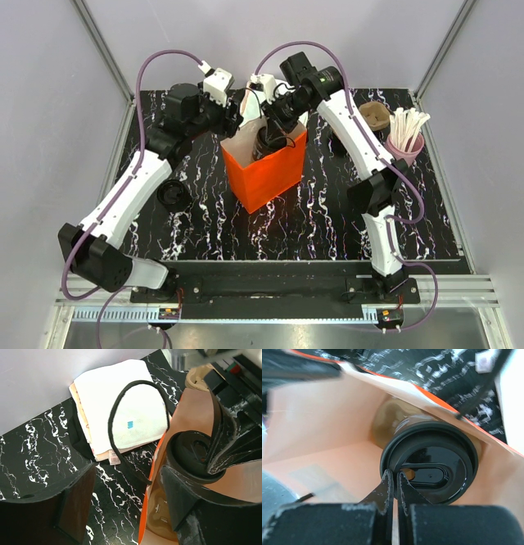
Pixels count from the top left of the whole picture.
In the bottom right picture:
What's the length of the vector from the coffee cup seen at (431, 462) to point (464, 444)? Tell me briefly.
I'd say 1.2 inches.
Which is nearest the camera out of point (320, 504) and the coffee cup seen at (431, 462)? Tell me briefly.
Should be point (320, 504).
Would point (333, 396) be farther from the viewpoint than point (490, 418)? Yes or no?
No.
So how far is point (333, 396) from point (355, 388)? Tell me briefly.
~1.8 inches
